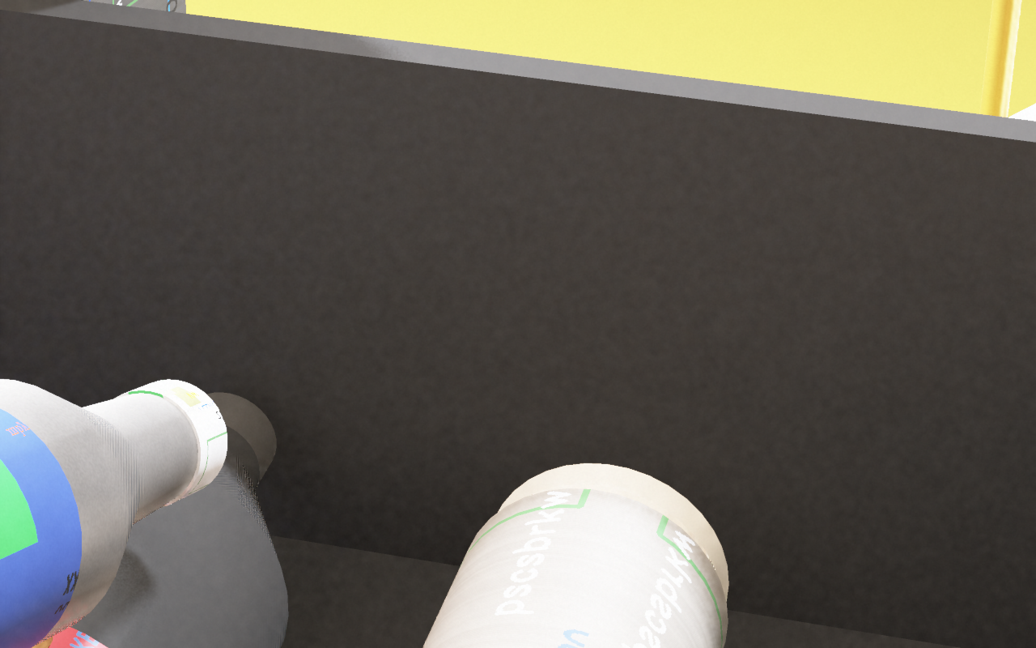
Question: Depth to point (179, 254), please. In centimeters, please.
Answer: Point (179, 254) sits about 85.4 cm away.

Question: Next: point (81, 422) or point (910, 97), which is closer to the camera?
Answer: Pretty sure it's point (81, 422).

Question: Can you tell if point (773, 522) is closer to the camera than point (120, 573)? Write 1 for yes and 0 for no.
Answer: 0

